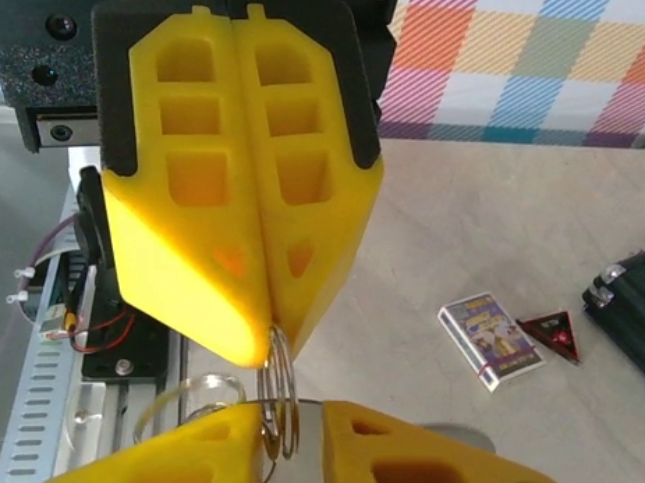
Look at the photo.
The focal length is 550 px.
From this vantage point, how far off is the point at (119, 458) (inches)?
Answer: 2.8in.
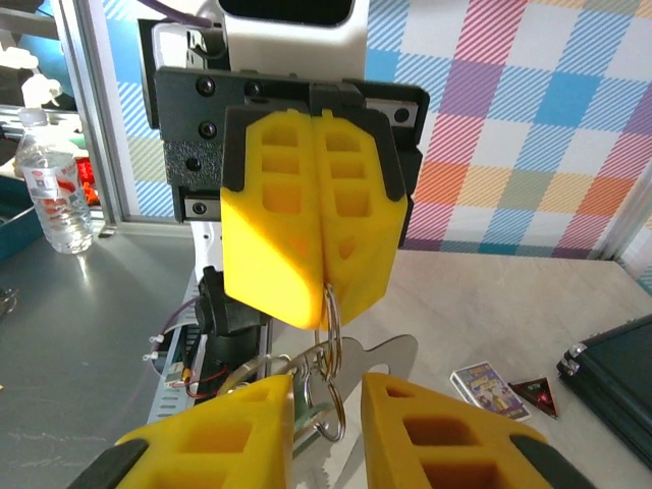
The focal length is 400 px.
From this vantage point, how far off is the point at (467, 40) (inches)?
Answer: 24.0in.
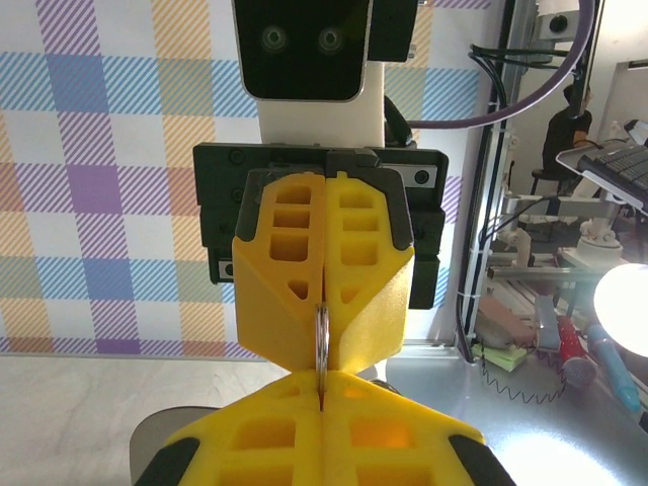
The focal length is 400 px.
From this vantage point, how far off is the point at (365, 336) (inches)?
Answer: 3.8in.
